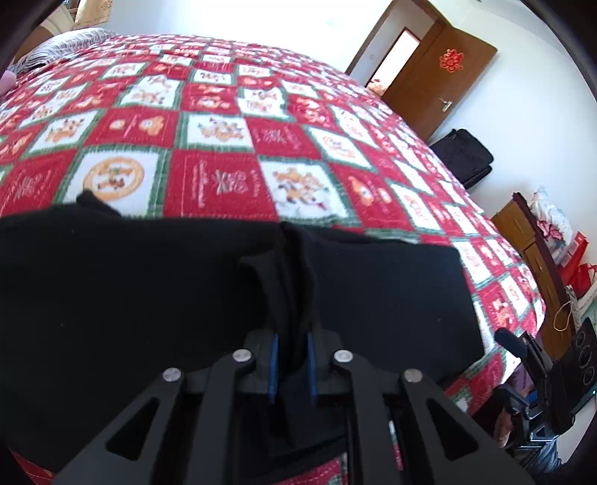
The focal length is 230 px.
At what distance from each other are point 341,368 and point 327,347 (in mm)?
15

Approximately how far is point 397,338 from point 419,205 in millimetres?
241

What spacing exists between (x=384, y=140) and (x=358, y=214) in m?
0.342

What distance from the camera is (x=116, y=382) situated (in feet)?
0.236

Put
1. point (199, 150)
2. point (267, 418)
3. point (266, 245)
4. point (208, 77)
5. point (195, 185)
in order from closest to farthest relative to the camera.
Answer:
point (267, 418) → point (266, 245) → point (195, 185) → point (199, 150) → point (208, 77)

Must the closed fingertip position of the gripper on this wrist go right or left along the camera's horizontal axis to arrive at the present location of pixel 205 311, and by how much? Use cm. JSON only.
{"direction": "left", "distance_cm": 4.2}

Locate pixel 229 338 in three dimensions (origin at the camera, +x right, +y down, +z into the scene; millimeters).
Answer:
(-30, 42, 105)

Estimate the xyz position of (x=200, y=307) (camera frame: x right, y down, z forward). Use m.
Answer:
(-0.044, 0.026, 0.103)

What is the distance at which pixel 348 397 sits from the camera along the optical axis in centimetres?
6.0

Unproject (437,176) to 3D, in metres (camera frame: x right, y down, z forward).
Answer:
(0.383, -0.204, 0.485)

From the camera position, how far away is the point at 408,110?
2.006 metres

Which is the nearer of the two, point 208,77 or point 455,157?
point 208,77

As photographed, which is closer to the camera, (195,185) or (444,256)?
(195,185)

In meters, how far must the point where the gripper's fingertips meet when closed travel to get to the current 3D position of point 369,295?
0.056

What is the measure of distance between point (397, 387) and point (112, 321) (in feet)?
0.408

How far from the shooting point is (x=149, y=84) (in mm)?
225

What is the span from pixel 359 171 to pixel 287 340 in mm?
241

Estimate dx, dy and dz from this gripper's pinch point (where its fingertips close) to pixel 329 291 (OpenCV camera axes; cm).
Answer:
(2.2, -1.3, 0.2)

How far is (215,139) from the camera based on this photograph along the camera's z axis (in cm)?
20.5

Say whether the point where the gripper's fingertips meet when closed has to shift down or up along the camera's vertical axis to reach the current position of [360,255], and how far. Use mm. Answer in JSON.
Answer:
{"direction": "up", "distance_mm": 34}

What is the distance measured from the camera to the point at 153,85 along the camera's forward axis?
0.752 ft

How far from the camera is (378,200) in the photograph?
24.8 centimetres

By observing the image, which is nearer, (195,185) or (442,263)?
(195,185)

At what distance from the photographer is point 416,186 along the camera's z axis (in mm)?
348

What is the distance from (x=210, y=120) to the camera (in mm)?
223

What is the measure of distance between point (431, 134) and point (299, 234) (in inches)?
102.87

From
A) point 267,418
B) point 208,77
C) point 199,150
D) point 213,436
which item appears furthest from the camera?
point 208,77
